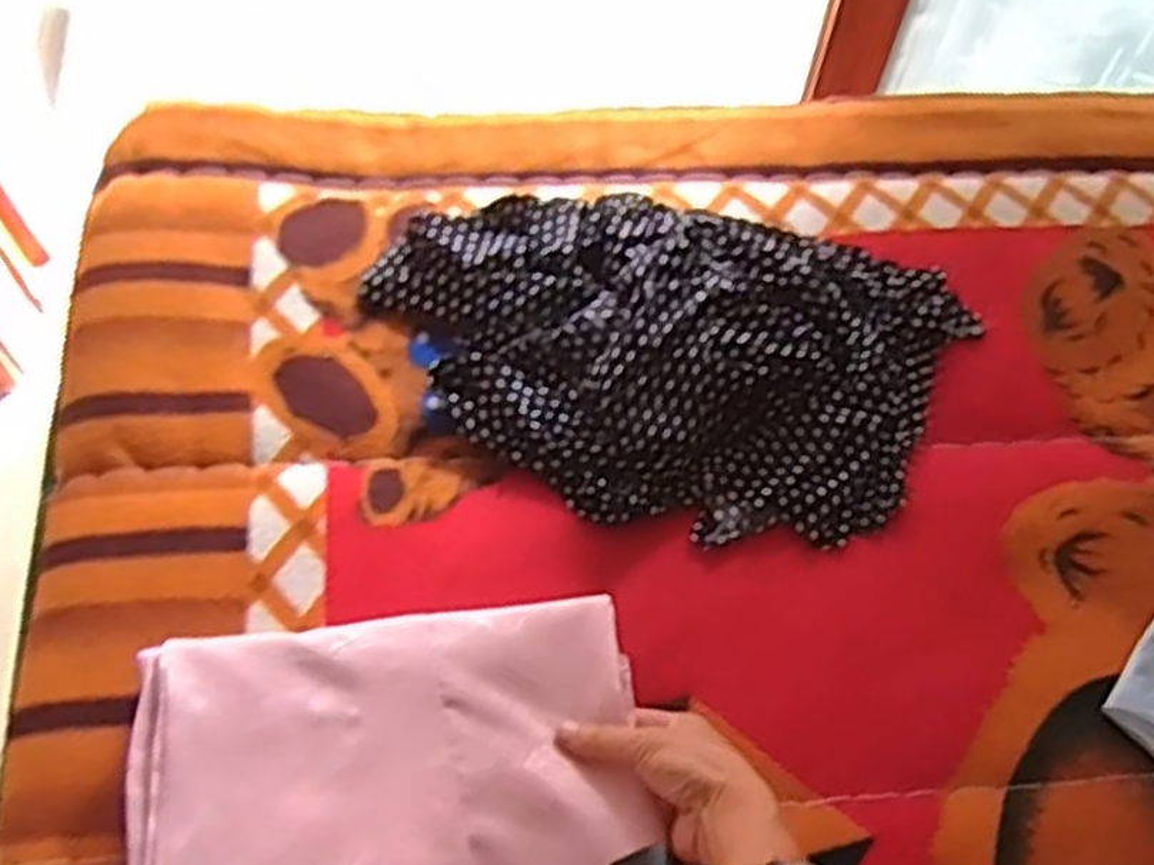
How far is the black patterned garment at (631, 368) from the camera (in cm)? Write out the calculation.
Opposite edges: (356, 299), (925, 430)
Actual size ≈ 38.6 cm
Size in pixels = √((925 − 356)² + (430 − 299)²) = 584 px
Focal length ≈ 1030 px
Depth = focal length × actual size / size in pixels = 1030 × 38.6 / 584 = 68.1 cm
